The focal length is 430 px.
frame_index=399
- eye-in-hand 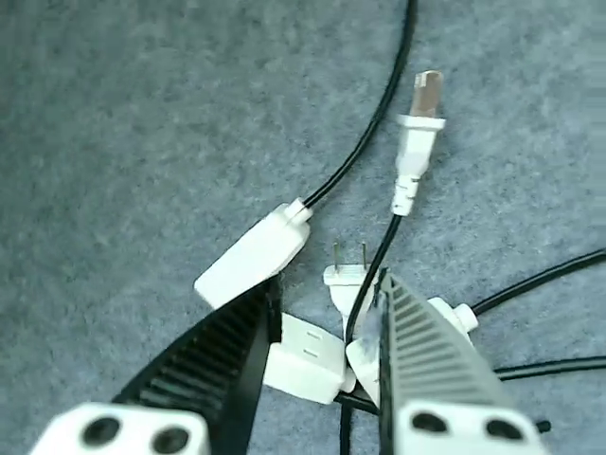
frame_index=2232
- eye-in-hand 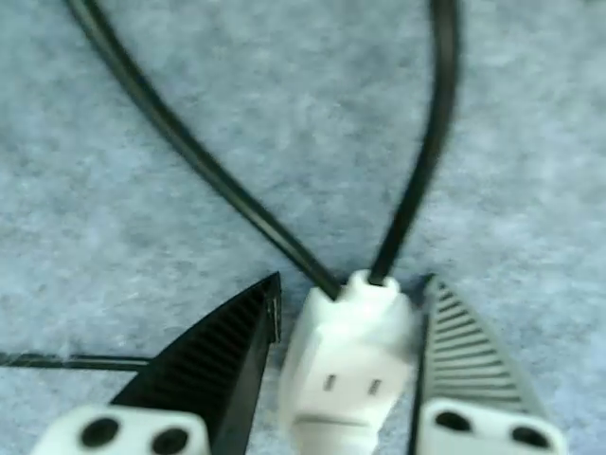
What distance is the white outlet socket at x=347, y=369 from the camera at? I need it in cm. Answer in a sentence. Seen from the camera, the white outlet socket at x=347, y=369 lies at a depth of 12 centimetres.
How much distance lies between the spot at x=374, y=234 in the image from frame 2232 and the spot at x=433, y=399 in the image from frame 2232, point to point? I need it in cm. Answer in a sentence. From the spot at x=374, y=234 in the image from frame 2232 to the spot at x=433, y=399 in the image from frame 2232 it is 5 centimetres.
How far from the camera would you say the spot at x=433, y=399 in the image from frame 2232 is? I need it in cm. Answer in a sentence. Looking through the camera, the spot at x=433, y=399 in the image from frame 2232 is about 8 centimetres away.
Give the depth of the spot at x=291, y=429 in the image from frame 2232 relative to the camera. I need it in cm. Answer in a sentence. The distance from the camera to the spot at x=291, y=429 in the image from frame 2232 comes out to 13 centimetres.
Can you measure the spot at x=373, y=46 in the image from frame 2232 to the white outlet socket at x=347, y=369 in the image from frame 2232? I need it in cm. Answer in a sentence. Measured in 3D, the distance from the spot at x=373, y=46 in the image from frame 2232 to the white outlet socket at x=347, y=369 in the image from frame 2232 is 8 centimetres.
